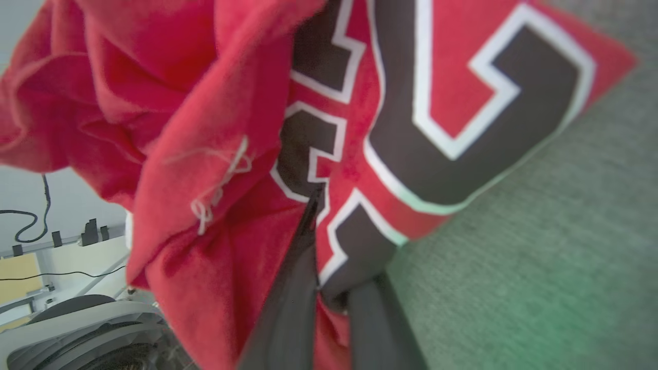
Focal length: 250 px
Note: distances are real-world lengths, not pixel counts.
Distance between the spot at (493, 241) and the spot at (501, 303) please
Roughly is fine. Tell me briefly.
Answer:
Looks like 2 cm.
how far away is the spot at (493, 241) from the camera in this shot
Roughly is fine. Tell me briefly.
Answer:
Maybe 7 cm.
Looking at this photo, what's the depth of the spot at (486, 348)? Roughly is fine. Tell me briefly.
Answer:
Roughly 8 cm from the viewpoint.
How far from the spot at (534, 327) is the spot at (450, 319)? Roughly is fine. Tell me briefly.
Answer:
About 2 cm apart.
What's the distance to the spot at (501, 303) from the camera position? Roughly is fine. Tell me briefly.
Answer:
It's about 7 cm away.
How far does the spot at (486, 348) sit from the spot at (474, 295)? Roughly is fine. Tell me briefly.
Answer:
My estimate is 2 cm.
